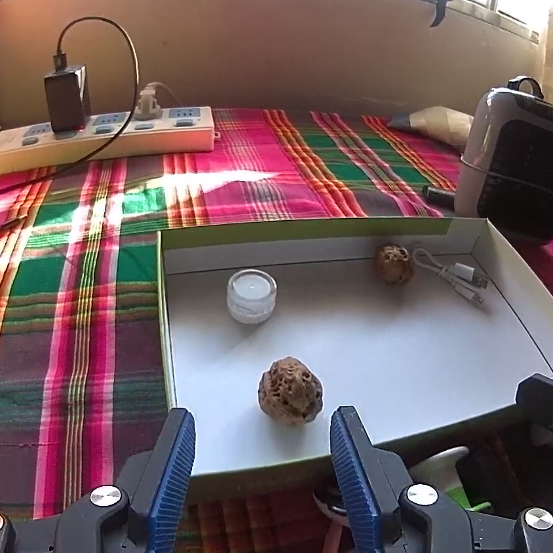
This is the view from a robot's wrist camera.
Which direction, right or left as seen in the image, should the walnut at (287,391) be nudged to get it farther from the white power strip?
right
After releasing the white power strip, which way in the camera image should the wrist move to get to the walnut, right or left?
right
